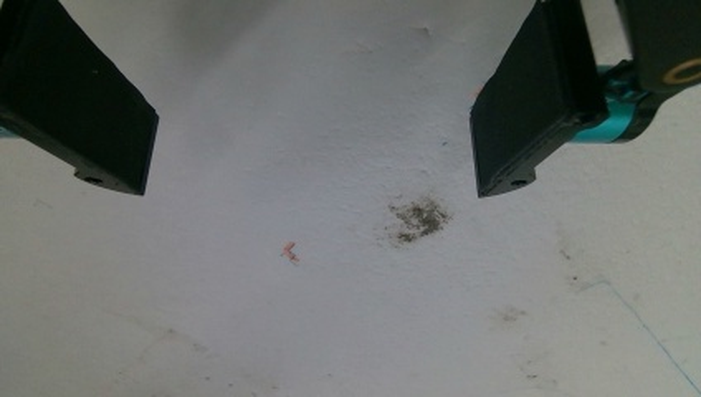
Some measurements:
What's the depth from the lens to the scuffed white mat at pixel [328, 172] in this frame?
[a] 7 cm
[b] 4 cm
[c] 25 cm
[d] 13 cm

[d]

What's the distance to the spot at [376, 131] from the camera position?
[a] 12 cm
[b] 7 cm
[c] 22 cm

[a]

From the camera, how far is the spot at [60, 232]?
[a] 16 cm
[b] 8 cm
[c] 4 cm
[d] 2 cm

[a]

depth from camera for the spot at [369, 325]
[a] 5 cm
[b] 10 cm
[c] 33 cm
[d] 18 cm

[d]

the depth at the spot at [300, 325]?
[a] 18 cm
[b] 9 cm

[a]

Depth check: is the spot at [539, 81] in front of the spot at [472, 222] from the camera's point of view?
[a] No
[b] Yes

[b]

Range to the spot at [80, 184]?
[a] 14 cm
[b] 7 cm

[a]

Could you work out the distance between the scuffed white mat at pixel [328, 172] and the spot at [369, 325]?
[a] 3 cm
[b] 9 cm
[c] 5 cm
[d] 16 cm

[b]

